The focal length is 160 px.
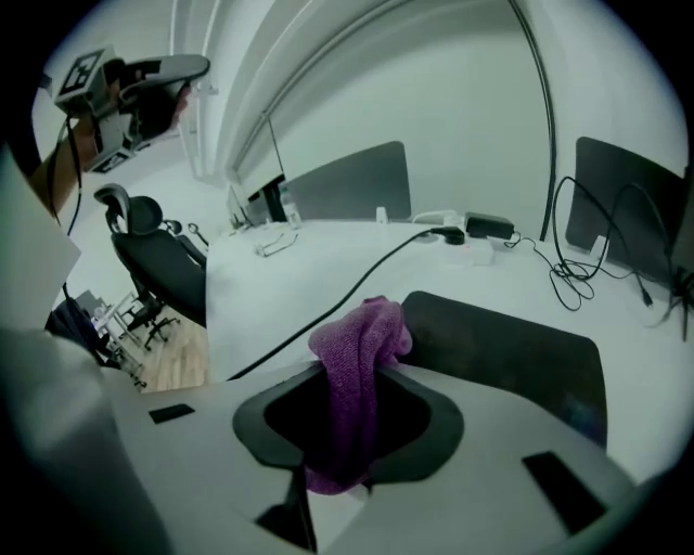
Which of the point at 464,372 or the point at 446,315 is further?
the point at 446,315

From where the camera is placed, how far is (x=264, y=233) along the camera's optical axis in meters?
0.98

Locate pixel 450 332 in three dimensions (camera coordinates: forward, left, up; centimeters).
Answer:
(15.3, -10.6, -5.8)

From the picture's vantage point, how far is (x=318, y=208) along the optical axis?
2.513 ft

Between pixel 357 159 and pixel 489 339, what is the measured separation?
1.939 ft

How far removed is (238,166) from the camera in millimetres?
1987

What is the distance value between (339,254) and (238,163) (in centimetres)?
282.5

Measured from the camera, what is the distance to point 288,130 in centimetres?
95.5

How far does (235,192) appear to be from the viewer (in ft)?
7.37

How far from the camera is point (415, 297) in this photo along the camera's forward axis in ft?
0.69

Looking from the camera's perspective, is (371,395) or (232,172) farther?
(232,172)

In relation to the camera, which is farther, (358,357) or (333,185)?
(333,185)

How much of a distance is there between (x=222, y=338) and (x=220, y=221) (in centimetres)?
326.3

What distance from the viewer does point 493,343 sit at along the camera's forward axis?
0.13 metres

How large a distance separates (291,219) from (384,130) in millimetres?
615

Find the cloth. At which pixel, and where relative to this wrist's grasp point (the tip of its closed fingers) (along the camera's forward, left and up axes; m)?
(356, 374), offset (-0.019, -0.010, -0.003)

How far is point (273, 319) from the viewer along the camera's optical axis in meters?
0.24

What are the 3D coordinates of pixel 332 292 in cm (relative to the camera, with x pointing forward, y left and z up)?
(27.0, 3.0, -2.4)
